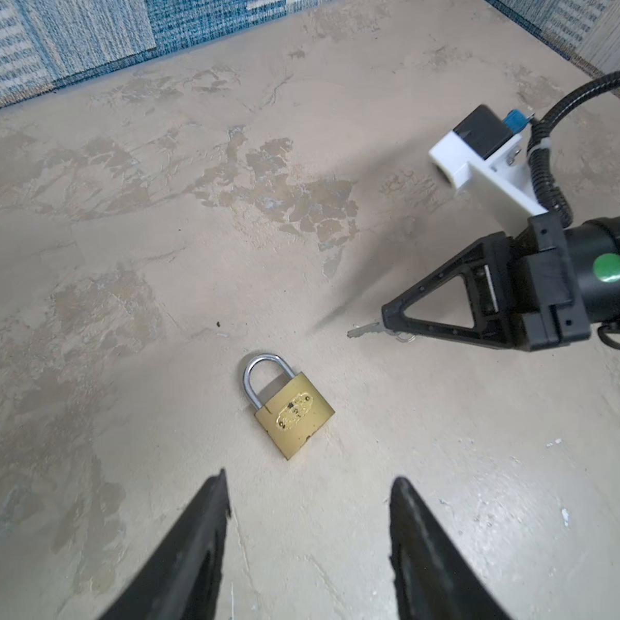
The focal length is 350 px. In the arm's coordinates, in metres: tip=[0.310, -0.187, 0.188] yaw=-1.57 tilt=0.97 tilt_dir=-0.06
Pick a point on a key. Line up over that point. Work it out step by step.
Key: at (365, 329)
Going straight down, the gripper lands at: (284, 501)
Offset right in the picture ≈ 0.067 m
Offset up in the picture ≈ 0.122 m
Picture right, in the arm's axes = (cos(yaw), sin(yaw)) = (cos(-1.57), sin(-1.57)) = (0.001, -1.000)
Picture up, in the arm's axes = (-sin(yaw), cos(yaw)) = (1.000, 0.001)
Move = offset right × picture right + offset up × picture up = 0.067 × (0.001, -1.000) + 0.122 × (1.000, 0.001) = (0.122, -0.067) m
New position = tip + move = (0.310, -0.187) + (0.122, -0.067) = (0.432, -0.254) m
Length of the move = √(0.122² + (-0.067)²) = 0.139 m
Lined up before moving (within 0.02 m)? 0.139 ≥ 0.02, so no
